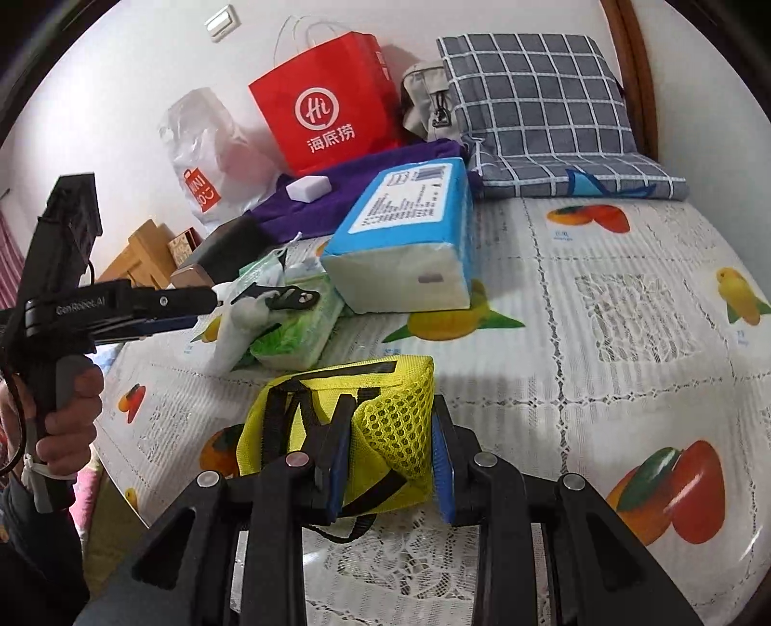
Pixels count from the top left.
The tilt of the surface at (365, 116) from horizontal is 88 deg.
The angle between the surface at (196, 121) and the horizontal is 86 deg.
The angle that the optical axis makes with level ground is 40 deg.
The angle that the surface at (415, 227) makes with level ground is 6 deg.
